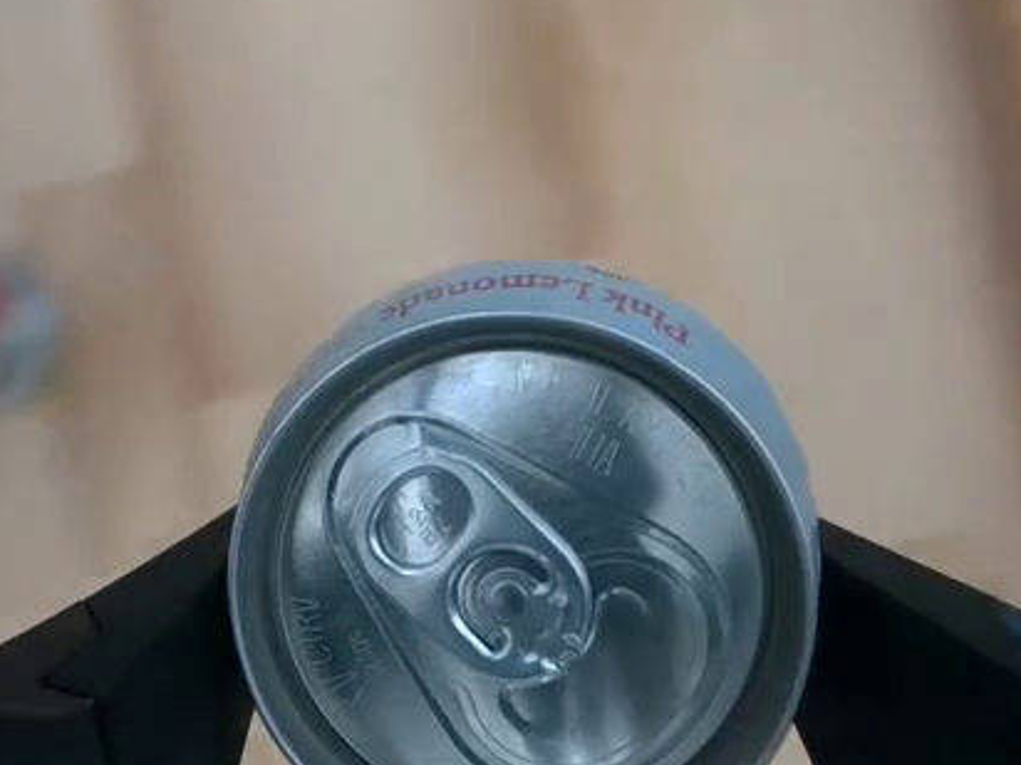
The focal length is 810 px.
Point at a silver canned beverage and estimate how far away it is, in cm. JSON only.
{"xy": [526, 558], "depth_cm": 8.0}
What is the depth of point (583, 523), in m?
0.079
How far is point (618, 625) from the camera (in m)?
0.080
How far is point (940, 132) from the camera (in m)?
0.243
